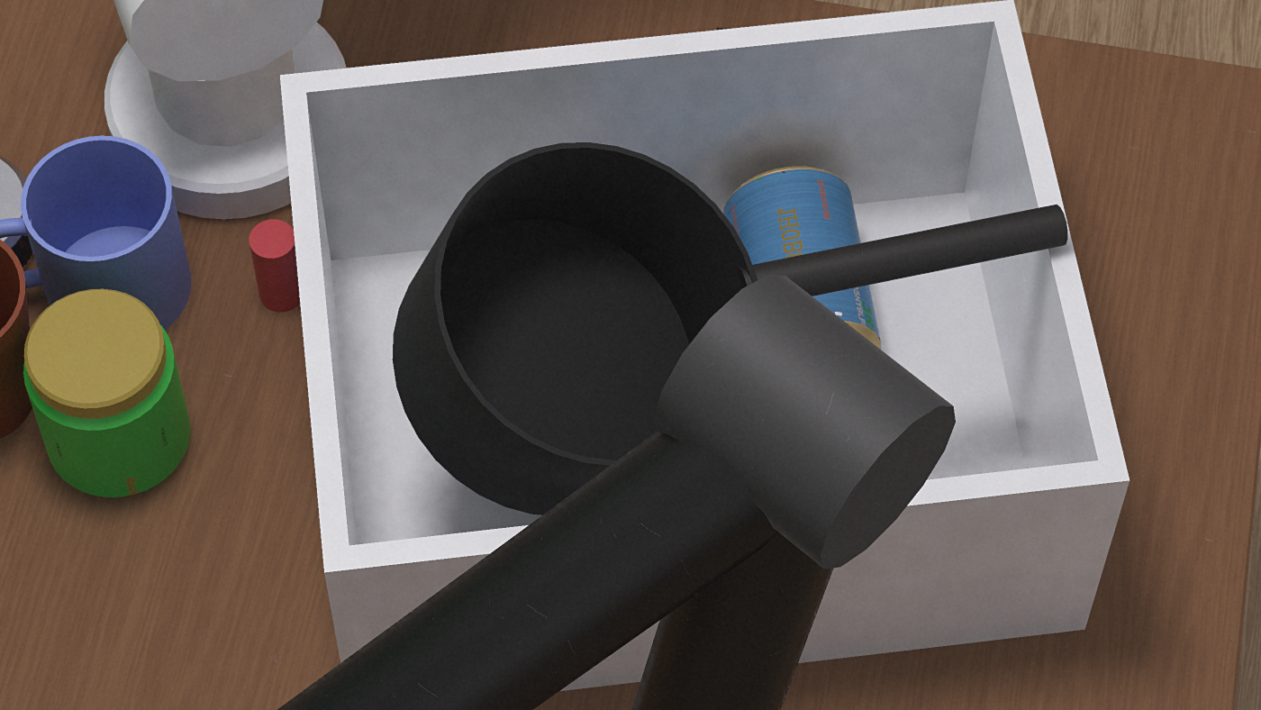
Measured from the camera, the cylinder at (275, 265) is 1.7 m away.
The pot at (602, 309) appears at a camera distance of 1.6 m.
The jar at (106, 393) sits 1.6 m from the camera.
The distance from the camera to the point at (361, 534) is 1.7 m.
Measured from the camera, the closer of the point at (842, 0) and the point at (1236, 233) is the point at (1236, 233).
